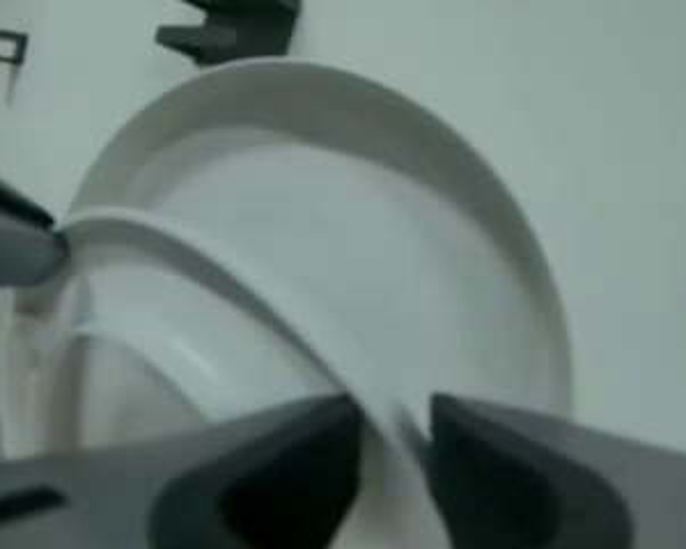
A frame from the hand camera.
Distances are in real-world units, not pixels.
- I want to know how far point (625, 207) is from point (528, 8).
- approx. 212 mm
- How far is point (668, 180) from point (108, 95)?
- approx. 838 mm
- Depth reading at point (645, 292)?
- approx. 249 mm
